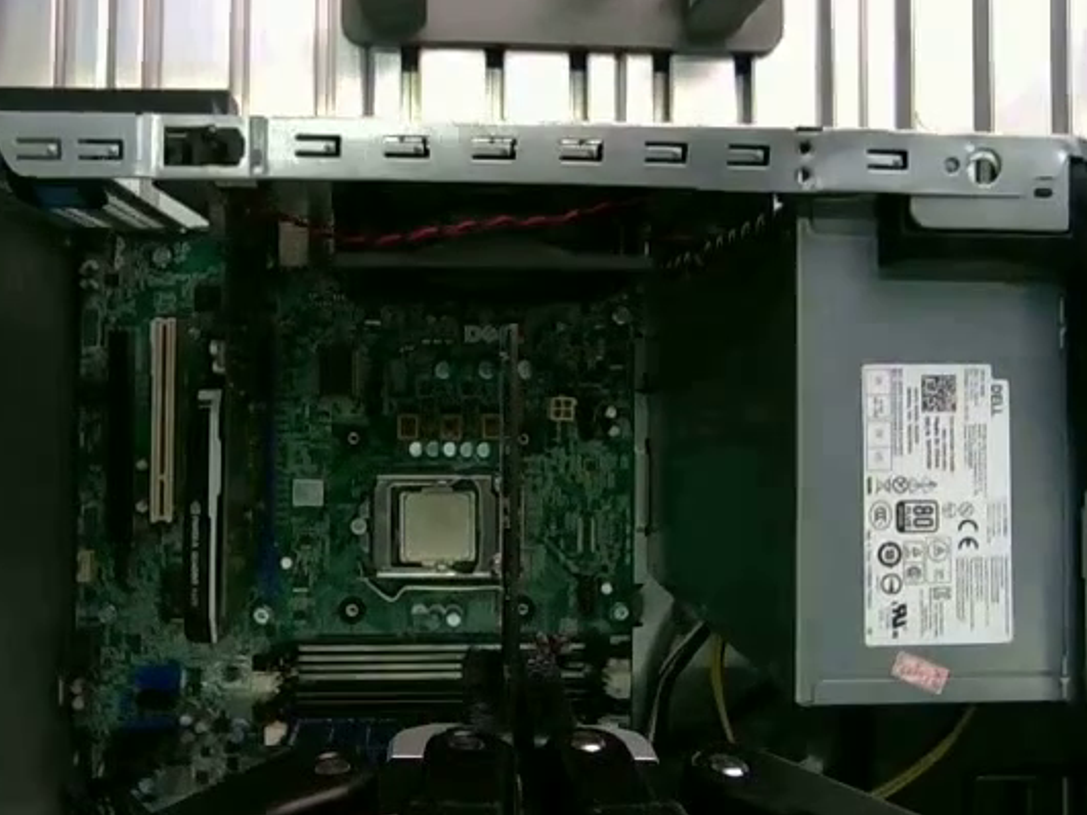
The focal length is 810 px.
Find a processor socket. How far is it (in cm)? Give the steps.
Location: (432, 521)
Edges: (435, 476), (435, 580)
Apparent size = 580 - 476 = 104 px
Real size: about 4.6 cm
Distance from the camera = focal length * real size / apparent size = 810 * 4.6 / 104 = 35.8 cm
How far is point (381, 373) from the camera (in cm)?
35.9
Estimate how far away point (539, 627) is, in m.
0.359
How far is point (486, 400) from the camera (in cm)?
36.0
